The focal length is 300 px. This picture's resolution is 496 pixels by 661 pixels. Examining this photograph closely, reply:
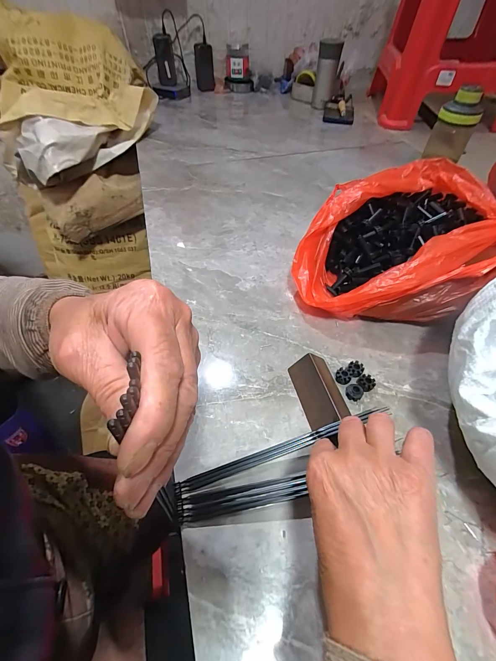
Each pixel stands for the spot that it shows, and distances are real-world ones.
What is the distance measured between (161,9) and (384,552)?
5.897ft

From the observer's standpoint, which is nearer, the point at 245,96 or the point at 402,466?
the point at 402,466

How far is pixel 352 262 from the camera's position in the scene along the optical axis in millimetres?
464

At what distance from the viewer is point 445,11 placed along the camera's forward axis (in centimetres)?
78.0

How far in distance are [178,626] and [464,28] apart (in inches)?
76.31

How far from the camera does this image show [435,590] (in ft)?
0.500

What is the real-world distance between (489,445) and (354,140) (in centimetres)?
93.5

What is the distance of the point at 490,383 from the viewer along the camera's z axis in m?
0.258

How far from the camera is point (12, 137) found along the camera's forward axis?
807 millimetres

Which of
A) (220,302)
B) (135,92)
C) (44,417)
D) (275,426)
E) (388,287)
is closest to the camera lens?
(275,426)

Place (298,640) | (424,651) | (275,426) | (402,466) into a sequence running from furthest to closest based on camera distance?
(275,426), (298,640), (402,466), (424,651)

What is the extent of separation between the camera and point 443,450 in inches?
12.65

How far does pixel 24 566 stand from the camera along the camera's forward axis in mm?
206

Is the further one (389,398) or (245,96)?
(245,96)

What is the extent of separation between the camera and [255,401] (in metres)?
0.355

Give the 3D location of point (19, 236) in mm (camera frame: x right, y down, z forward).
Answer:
(-1265, -523, 1666)

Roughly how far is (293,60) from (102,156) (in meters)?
0.937

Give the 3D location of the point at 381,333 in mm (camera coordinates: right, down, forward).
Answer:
(188, 4, 423)

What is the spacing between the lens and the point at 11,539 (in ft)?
0.675

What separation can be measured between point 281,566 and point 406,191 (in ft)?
1.785

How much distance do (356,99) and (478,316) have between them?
4.112ft

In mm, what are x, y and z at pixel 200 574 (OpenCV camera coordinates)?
(-40, 206, 255)

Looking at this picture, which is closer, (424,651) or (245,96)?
(424,651)
